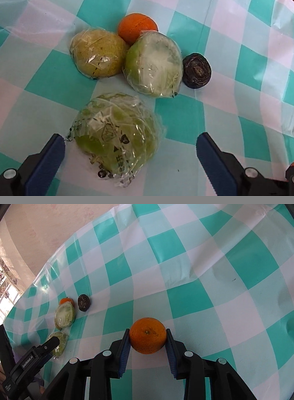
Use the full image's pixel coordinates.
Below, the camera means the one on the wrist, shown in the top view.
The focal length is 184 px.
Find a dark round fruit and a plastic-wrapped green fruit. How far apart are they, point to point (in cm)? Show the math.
Dark round fruit: at (197, 70), depth ≈ 19.4 cm
Plastic-wrapped green fruit: at (117, 134), depth ≈ 10.1 cm
Gap across the image ≈ 9.3 cm
Depth gap = 19.4 − 10.1 = 9.3 cm
Distance = √(gap across the image² + depth gap²) = √(9.3² + 9.3²) = 13.2 cm
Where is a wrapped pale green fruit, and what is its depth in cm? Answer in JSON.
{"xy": [154, 63], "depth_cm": 15.5}
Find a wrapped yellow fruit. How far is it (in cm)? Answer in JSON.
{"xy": [97, 53], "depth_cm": 15.9}
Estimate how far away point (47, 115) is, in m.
0.130
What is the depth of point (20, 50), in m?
0.159
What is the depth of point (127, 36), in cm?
18.0
